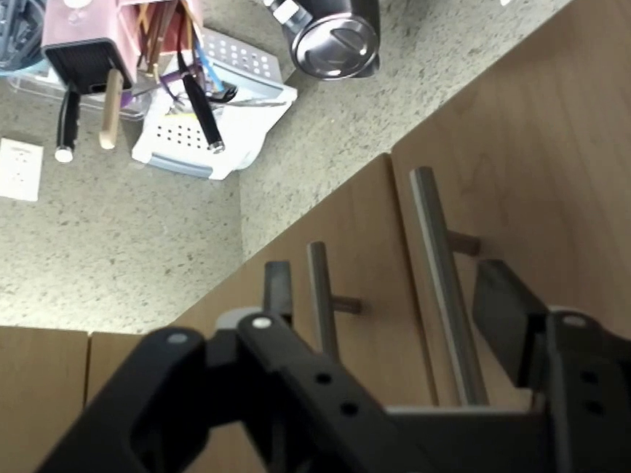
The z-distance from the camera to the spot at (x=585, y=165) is 228 millimeters.
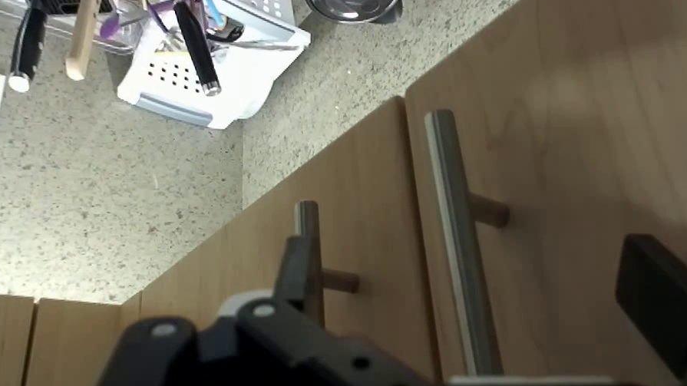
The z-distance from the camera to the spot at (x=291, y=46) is 909 millimeters.
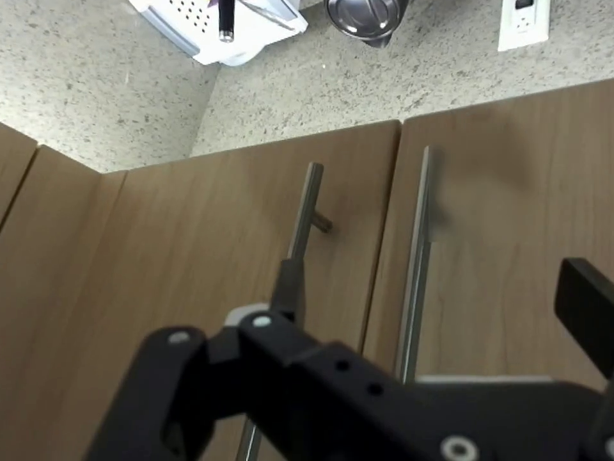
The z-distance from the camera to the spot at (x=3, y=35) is 788 millimeters.
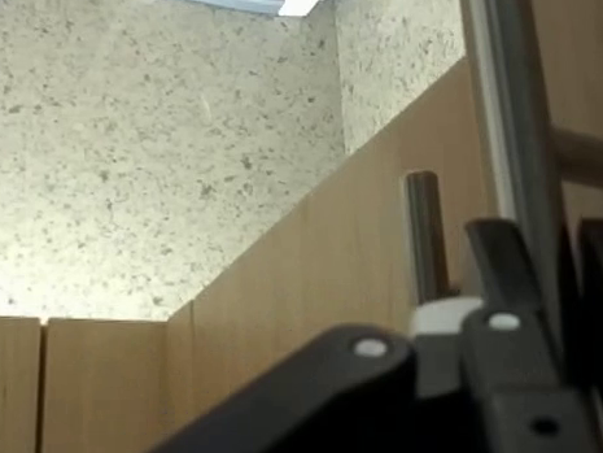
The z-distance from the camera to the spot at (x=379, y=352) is 120 millimeters.
